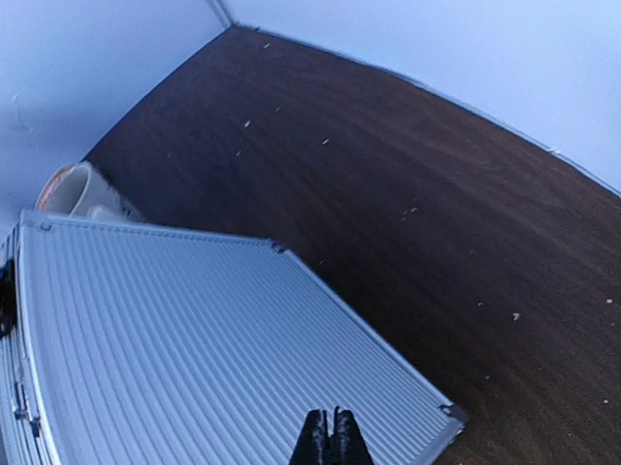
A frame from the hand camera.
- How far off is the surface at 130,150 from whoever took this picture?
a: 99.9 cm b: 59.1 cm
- b
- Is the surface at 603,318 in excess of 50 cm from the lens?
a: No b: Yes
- a
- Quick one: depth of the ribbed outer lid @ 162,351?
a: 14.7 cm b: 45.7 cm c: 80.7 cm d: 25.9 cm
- a
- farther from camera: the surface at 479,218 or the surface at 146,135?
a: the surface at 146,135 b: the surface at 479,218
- a
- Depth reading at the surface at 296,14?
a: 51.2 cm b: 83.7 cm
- a
